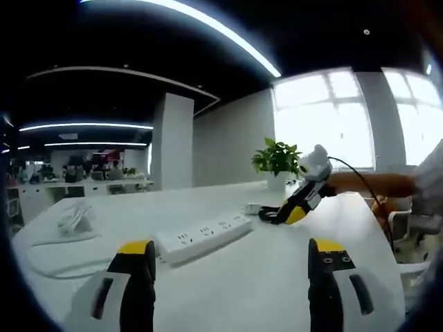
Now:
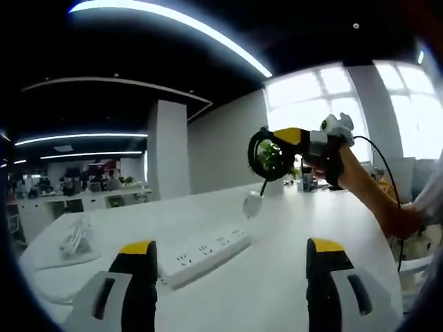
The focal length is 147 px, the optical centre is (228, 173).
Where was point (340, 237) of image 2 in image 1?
[340, 233]
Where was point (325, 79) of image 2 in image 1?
[333, 82]
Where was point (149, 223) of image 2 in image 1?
[151, 209]
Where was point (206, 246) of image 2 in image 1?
[208, 228]
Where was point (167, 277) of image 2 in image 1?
[166, 255]
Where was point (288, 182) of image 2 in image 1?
[290, 182]
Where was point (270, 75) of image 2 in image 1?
[279, 75]
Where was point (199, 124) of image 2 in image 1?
[205, 120]
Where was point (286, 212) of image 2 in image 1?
hidden
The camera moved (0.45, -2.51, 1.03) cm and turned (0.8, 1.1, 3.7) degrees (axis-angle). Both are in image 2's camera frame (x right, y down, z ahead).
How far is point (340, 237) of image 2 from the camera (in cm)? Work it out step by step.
In image 1: (340, 233)
Lens distortion: too large to triangulate
Depth ≈ 22.7 cm
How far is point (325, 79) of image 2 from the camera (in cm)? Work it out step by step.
In image 1: (333, 82)
Lens distortion: too large to triangulate
Depth ≈ 164.1 cm
